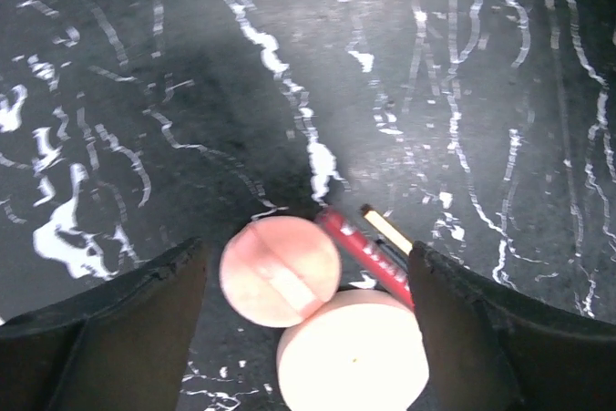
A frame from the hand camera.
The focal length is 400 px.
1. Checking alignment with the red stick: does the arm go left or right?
right
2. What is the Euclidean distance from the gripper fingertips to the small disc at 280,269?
0.045 m
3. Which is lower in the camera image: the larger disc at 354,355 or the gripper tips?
the larger disc at 354,355
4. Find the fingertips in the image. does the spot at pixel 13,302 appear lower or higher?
lower
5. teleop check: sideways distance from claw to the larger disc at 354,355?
right 0.025 m
